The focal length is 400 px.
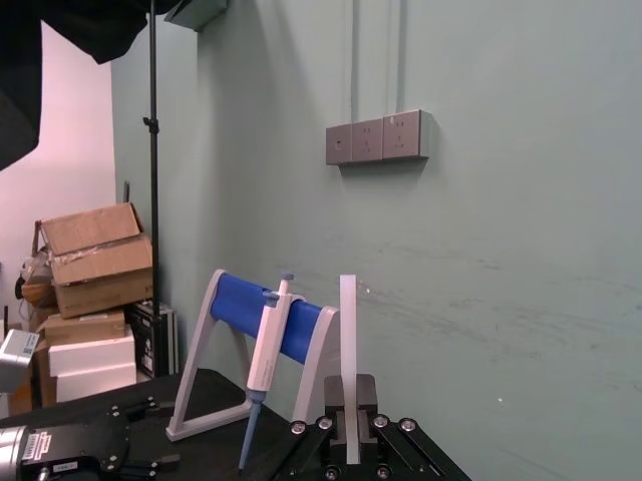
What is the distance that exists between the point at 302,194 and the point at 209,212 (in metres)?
0.547

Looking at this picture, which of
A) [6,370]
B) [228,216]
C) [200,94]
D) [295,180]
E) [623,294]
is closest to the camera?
[6,370]

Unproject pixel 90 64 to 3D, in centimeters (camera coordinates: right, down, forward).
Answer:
(-133.5, -104.1, 223.1)

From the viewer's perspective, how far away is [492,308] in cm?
68.4

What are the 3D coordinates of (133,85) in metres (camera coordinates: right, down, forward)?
(-0.988, -0.835, 2.027)

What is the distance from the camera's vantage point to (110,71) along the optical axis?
2.299 m

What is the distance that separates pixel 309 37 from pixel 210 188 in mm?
665

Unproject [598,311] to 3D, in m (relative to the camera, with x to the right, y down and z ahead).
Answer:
(0.395, 0.093, 0.566)

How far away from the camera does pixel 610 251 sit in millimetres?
553

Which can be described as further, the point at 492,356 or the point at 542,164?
the point at 492,356

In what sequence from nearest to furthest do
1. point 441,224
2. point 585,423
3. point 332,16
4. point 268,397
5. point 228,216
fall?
point 585,423, point 441,224, point 332,16, point 268,397, point 228,216

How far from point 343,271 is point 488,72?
0.510 meters

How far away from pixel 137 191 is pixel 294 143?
1364 mm

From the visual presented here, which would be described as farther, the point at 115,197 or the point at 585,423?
the point at 115,197

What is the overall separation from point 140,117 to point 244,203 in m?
1.112

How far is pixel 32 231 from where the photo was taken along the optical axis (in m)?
2.173

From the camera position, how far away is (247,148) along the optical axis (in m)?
1.234

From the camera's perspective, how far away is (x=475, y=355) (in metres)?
0.711

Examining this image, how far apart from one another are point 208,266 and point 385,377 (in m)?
0.862

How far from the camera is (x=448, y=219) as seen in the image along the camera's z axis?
0.736m

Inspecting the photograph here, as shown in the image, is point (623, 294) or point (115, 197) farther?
point (115, 197)

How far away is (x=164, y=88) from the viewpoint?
5.585 ft

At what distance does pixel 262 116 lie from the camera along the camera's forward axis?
45.79 inches
